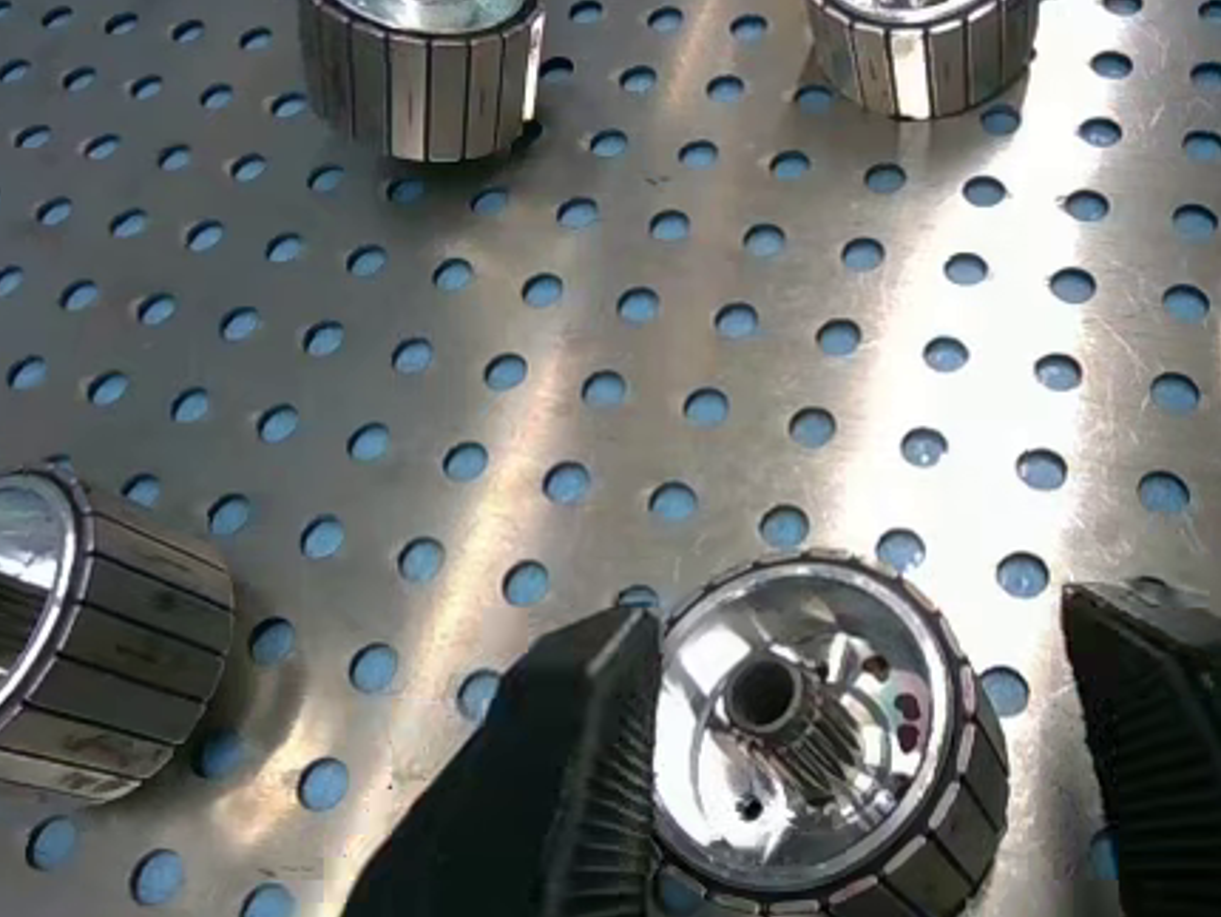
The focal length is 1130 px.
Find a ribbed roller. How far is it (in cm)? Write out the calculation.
Position in the image: (424, 18)
Edges: (302, 39), (540, 39)
Size in pixels = 540 - 302 = 238 px
Actual size ≈ 4.0 cm
Depth = focal length * actual size / size in pixels = 1130 * 4.0 / 238 = 19.0 cm
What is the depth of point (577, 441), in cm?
17.6
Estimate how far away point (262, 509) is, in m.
0.177
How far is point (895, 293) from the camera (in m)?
0.182
